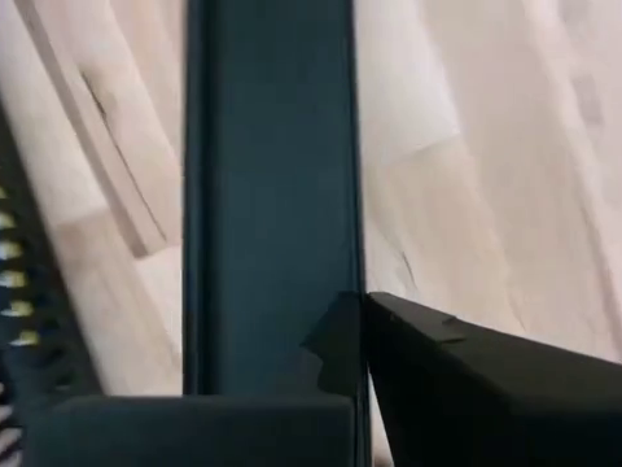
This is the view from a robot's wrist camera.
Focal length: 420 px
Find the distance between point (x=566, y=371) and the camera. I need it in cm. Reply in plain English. Point (x=566, y=371) has a depth from the camera of 5.1 centimetres.
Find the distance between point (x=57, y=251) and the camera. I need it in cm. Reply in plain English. Point (x=57, y=251) has a depth from the camera of 22.6 centimetres.
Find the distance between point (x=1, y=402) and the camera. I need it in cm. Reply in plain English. Point (x=1, y=402) has a depth from the camera of 22.6 centimetres.
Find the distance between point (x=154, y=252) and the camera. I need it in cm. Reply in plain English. Point (x=154, y=252) has a depth from the camera of 22.0 centimetres.
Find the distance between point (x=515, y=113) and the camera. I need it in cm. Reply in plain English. Point (x=515, y=113) has a depth from the camera of 18.8 centimetres.
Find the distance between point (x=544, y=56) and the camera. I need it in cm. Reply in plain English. Point (x=544, y=56) has a depth from the camera of 18.2 centimetres.
